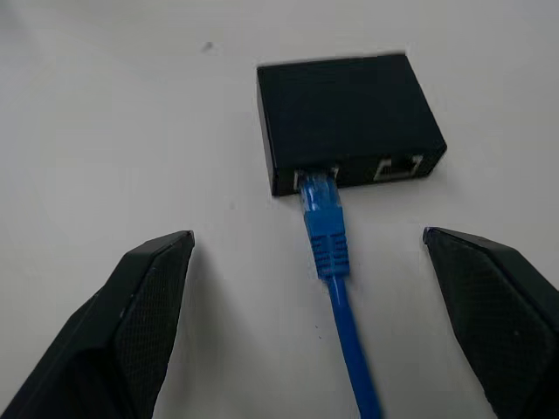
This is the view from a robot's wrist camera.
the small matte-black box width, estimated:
5.5 centimeters.
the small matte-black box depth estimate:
11.2 centimeters.
